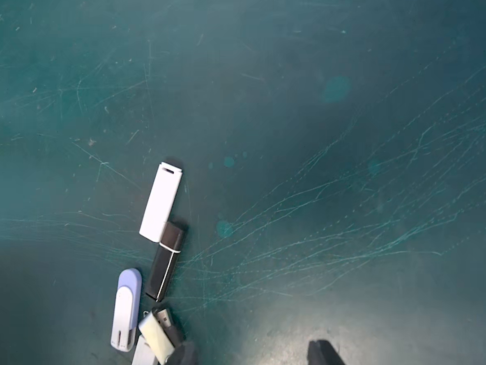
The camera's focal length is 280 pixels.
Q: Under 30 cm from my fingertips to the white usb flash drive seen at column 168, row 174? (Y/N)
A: Y
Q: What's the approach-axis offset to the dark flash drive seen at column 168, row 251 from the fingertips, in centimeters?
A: 11.3
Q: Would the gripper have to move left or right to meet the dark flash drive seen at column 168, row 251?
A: left
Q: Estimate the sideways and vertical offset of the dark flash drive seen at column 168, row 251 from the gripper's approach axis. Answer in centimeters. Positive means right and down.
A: [-6.1, 3.6]
